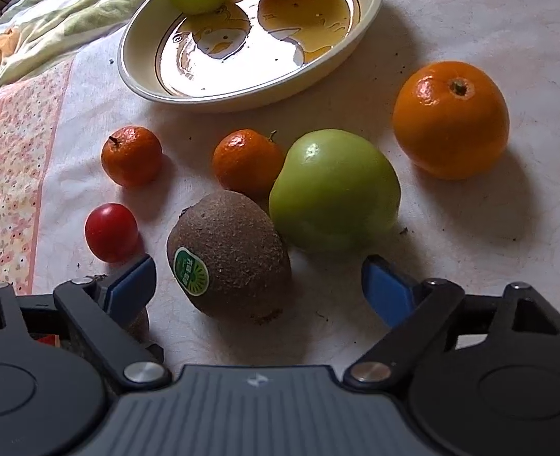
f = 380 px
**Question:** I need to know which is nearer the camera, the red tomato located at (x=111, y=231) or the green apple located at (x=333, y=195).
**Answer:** The green apple.

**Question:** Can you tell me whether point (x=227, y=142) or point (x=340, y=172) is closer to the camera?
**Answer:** Point (x=340, y=172).

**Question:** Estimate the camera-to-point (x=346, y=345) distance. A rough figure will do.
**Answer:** 0.17 m.

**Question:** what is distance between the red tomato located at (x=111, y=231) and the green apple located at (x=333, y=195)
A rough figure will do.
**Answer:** 0.12 m.

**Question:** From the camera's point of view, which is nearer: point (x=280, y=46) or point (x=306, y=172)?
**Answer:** Point (x=306, y=172).

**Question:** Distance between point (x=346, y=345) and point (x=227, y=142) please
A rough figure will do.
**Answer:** 0.11 m.

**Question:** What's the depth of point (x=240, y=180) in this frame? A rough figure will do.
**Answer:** 0.19 m.

